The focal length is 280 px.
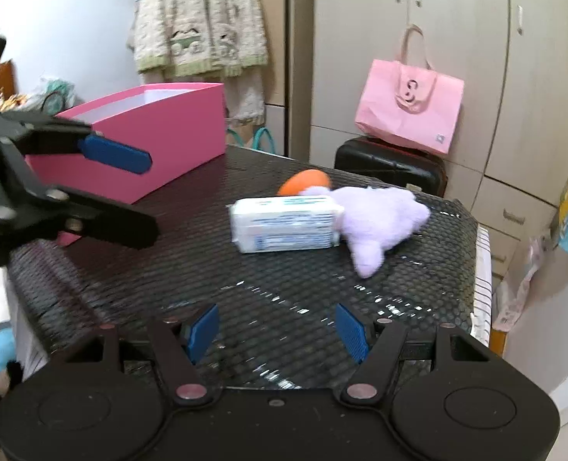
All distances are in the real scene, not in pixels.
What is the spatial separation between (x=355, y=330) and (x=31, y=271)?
0.980 ft

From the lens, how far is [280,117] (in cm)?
130.2

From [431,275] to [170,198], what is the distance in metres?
0.29

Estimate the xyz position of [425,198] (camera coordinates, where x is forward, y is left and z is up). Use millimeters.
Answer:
(319, -171, 40)

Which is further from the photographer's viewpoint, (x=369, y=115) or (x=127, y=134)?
(x=369, y=115)

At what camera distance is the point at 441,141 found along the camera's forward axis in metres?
0.73

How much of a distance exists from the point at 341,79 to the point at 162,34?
666 mm

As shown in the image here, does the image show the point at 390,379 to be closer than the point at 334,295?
Yes

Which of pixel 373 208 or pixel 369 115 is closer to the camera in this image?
pixel 373 208

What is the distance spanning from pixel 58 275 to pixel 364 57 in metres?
1.04

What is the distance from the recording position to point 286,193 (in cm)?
29.8

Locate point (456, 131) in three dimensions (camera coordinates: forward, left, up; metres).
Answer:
(0.808, -0.580, 0.341)

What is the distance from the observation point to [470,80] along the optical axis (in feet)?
2.27

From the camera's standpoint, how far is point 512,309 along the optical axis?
80.8 centimetres

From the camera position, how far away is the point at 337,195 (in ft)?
0.83

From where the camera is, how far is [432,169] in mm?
765

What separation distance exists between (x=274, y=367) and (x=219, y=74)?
1.16m

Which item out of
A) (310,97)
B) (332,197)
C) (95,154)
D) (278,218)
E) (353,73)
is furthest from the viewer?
(310,97)

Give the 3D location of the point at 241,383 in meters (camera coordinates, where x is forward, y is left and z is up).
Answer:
(0.150, 0.025, -0.089)

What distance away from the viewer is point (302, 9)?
2.964 ft

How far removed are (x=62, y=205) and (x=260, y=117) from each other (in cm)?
134.4

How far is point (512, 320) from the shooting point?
0.83 metres

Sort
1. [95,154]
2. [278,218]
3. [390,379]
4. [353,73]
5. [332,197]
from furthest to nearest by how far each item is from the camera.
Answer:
[353,73] → [332,197] → [278,218] → [95,154] → [390,379]
